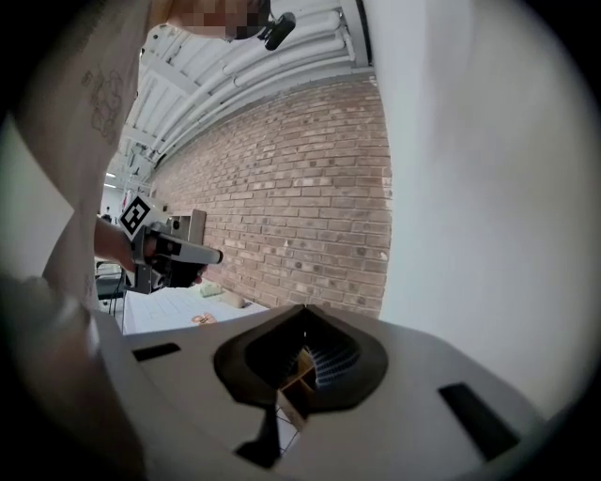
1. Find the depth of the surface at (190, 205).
Roughly 130.8 cm from the viewpoint.
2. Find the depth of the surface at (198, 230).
Roughly 109.1 cm from the viewpoint.
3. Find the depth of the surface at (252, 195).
Roughly 93.0 cm from the viewpoint.
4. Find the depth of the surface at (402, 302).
Roughly 35.3 cm from the viewpoint.
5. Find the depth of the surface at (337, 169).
Roughly 71.2 cm from the viewpoint.
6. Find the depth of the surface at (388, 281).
Roughly 54.8 cm from the viewpoint.
